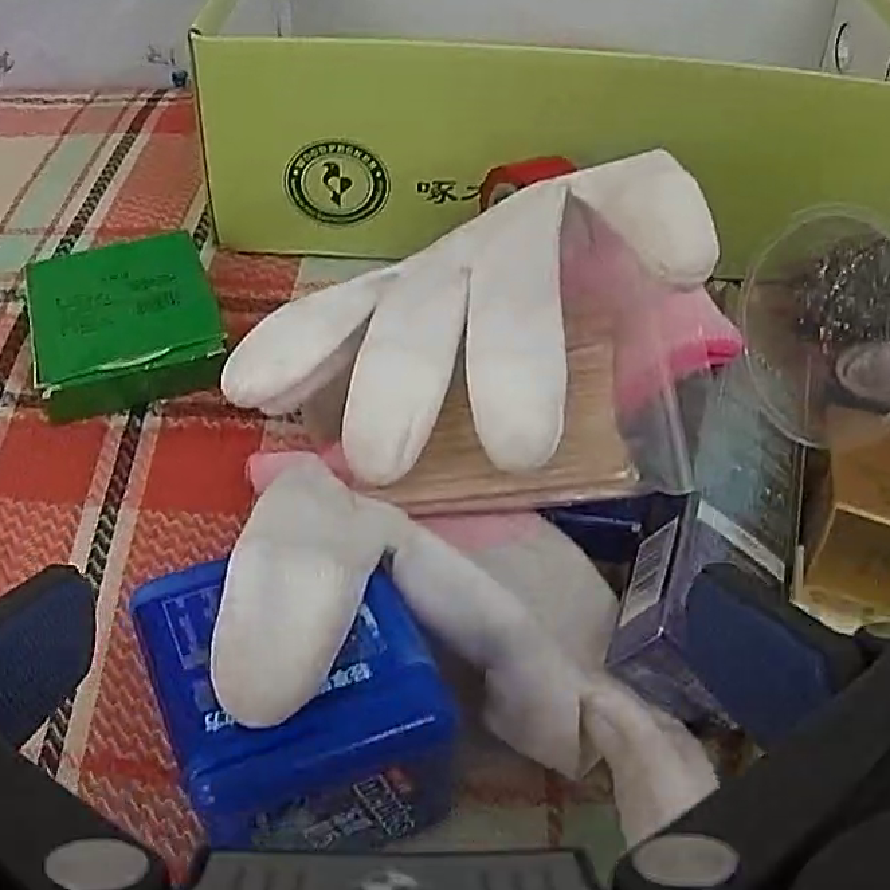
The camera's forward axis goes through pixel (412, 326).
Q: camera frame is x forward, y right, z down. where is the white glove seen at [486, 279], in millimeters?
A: (268, 27, -14)
